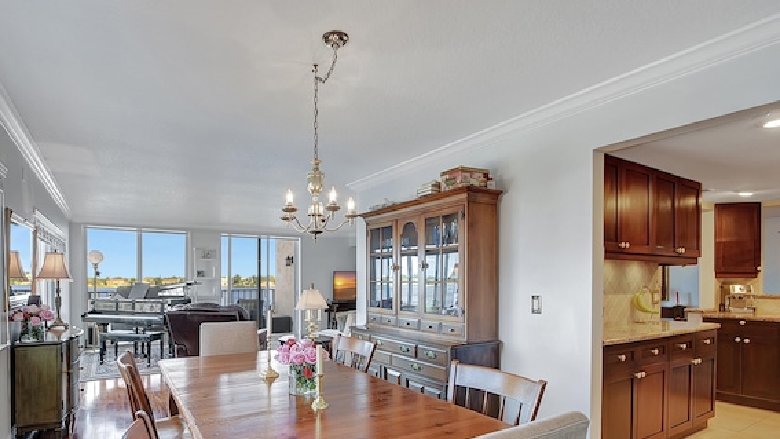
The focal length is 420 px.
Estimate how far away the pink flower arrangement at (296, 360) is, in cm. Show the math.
Edge pixels: (275, 356), (316, 356)
True span ≈ 19.1 cm
Span in pixels = 316 - 275 = 41 px
Depth = focal length × true span / span in pixels = 420 × 19.1 / 41 = 195.7 cm
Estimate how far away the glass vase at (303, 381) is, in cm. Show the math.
Edge pixels: (301, 366), (301, 396)
True span ≈ 14.2 cm
Span in pixels = 396 - 366 = 30 px
Depth = focal length × true span / span in pixels = 420 × 14.2 / 30 = 198.8 cm
